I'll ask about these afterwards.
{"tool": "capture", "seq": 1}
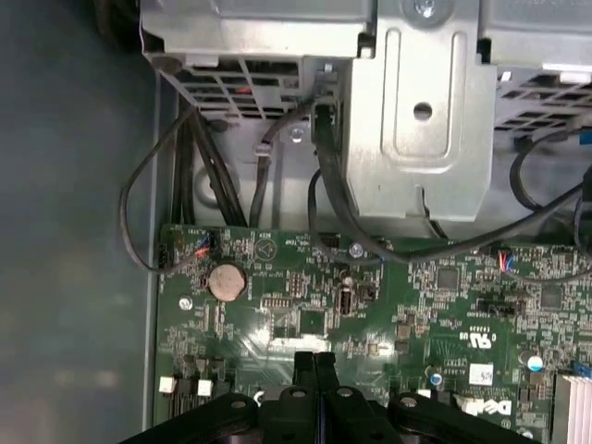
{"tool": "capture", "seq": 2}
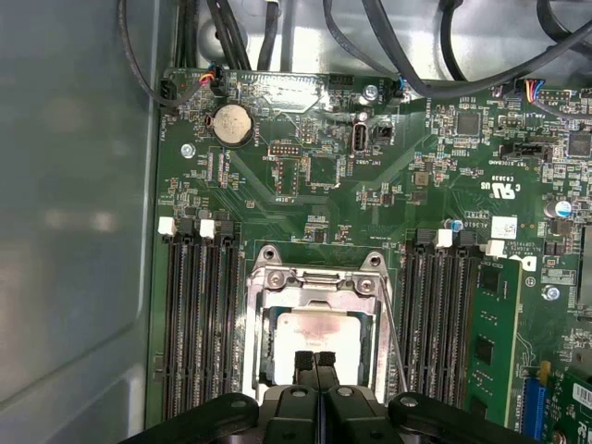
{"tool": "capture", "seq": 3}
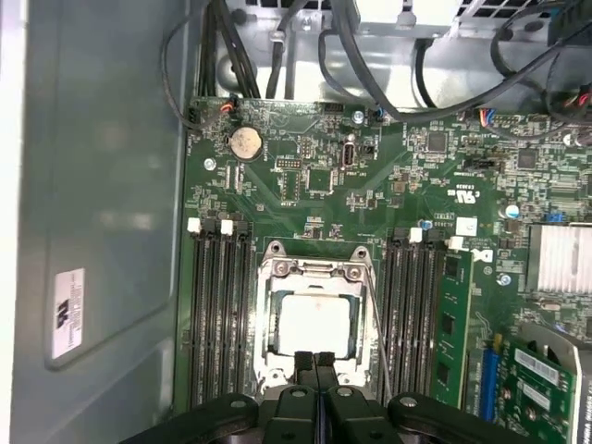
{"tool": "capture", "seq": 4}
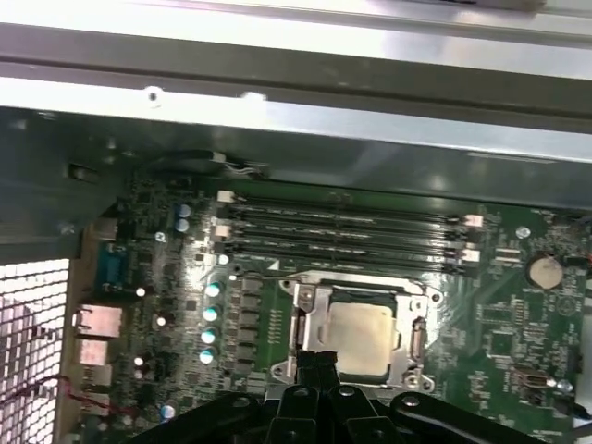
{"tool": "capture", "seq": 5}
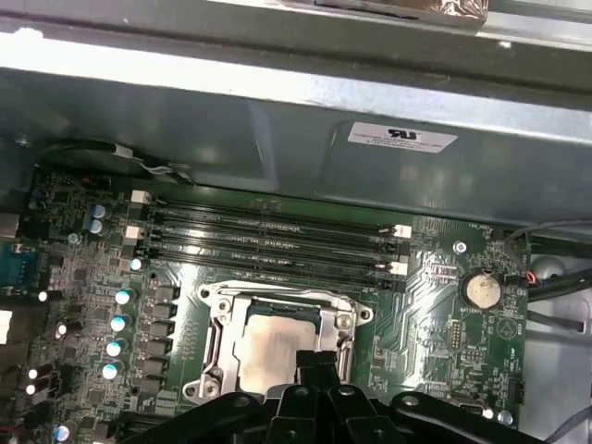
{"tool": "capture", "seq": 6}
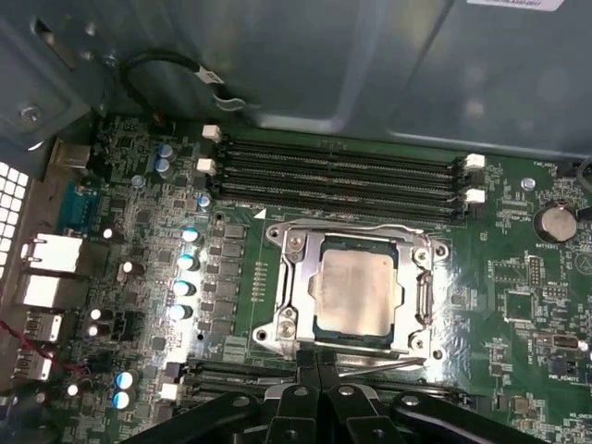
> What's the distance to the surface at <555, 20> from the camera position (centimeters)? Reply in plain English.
It's roughly 12.6 centimetres from the lens.
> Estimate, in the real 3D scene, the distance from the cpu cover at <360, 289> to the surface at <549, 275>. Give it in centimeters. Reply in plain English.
It comes to 11.1 centimetres.
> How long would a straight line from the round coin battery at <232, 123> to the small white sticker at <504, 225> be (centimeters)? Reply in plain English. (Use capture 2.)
15.1 centimetres
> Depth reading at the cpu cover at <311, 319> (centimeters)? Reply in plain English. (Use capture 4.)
Maybe 22.4 centimetres.
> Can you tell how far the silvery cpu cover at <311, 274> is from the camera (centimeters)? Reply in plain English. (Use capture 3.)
It's roughly 23.3 centimetres from the lens.
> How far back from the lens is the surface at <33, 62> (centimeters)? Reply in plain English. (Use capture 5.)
Its depth is about 7.2 centimetres.
